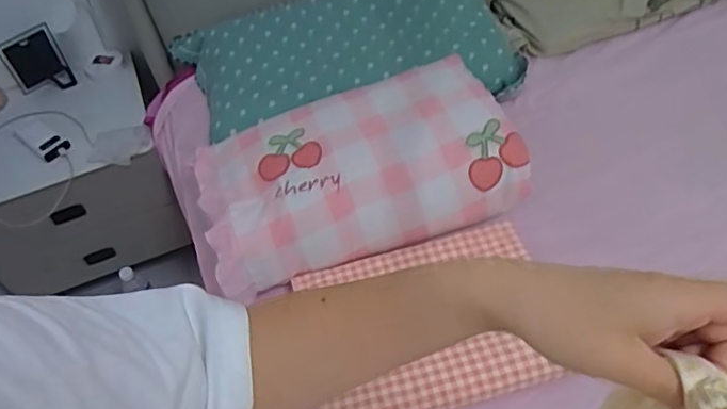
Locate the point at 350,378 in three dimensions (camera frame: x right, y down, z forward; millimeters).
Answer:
(-9, 106, 359)

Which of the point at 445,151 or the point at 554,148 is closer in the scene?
the point at 445,151

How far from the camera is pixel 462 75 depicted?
3.397 feet

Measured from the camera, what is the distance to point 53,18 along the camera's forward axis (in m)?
1.243

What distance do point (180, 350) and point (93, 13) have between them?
45.23 inches

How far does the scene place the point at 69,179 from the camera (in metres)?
1.225

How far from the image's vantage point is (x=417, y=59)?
1.152 metres

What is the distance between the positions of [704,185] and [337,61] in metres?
0.667

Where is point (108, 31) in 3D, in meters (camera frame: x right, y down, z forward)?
(-0.577, -0.390, 1.319)

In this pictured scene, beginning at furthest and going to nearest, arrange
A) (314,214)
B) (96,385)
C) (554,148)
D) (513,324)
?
(554,148) → (314,214) → (513,324) → (96,385)

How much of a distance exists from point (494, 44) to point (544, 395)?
2.270 feet

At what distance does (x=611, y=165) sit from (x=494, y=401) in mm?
499

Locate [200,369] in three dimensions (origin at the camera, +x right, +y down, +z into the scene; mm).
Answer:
(-96, 96, 341)

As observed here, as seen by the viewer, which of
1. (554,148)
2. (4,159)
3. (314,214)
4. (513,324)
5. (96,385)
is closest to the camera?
(96,385)

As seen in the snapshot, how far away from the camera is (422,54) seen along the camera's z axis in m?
1.160

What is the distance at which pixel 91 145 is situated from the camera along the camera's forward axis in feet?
4.166

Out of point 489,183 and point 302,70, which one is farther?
point 302,70

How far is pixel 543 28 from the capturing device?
4.242 ft

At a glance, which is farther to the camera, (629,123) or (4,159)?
(4,159)

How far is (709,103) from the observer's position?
1118 millimetres

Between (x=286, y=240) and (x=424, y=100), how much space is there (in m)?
0.328

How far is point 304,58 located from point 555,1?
558 mm

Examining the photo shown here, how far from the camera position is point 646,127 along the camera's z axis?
43.43 inches
